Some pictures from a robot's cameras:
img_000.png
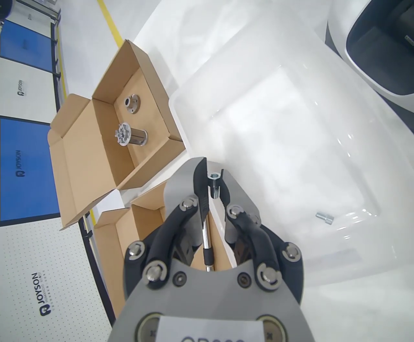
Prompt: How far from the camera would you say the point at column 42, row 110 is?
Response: It's about 207.4 cm away.

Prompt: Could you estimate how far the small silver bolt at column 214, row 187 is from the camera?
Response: Approximately 12.9 cm.

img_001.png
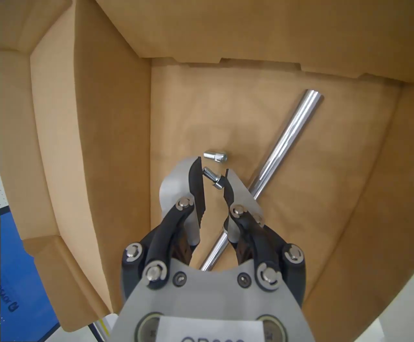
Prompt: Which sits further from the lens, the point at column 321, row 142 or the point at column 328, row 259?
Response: Probably the point at column 328, row 259.

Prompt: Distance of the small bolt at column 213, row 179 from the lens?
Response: It's 13.4 cm away.

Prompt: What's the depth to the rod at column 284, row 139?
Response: Around 12.3 cm.

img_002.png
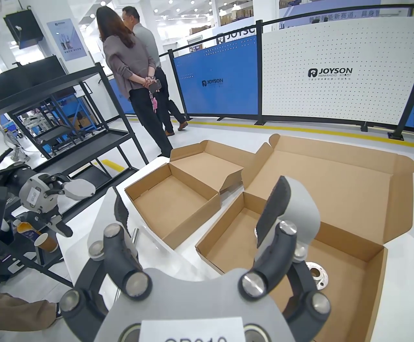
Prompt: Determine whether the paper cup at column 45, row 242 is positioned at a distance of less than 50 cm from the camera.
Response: no

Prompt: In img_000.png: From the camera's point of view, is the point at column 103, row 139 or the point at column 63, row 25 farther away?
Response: The point at column 63, row 25 is further away.

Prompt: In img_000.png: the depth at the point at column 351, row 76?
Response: About 19.8 cm from the camera.

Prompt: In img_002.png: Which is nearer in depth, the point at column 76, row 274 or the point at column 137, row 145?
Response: The point at column 76, row 274 is closer to the camera.

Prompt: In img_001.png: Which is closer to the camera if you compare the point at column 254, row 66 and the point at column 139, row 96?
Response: The point at column 254, row 66, by the look of it.

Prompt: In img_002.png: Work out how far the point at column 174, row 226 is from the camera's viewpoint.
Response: The depth is 48.4 cm.

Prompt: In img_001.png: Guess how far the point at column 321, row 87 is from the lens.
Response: The depth is 11.2 cm.

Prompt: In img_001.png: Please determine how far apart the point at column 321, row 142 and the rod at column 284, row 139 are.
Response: That's roughly 3.1 cm.

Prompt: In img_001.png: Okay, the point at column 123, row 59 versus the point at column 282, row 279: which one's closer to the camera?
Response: The point at column 282, row 279, it seems.

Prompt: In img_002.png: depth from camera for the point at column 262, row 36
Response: It's about 160.1 cm away.

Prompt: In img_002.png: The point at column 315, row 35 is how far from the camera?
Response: I'd estimate 134.5 cm.

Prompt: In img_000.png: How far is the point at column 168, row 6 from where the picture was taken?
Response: The depth is 37.1 cm.

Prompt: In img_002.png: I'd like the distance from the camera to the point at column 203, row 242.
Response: It's roughly 36.5 cm from the lens.

